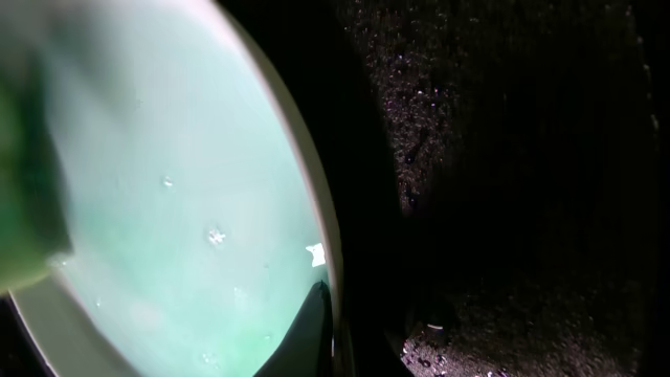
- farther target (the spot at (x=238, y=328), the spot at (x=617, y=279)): The spot at (x=238, y=328).
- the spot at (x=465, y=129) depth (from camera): 76 mm.
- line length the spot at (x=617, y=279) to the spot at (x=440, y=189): 40 mm.
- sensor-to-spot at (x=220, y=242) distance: 107 mm.
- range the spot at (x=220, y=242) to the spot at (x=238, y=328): 31 mm.
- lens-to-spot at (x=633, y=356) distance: 71 mm.
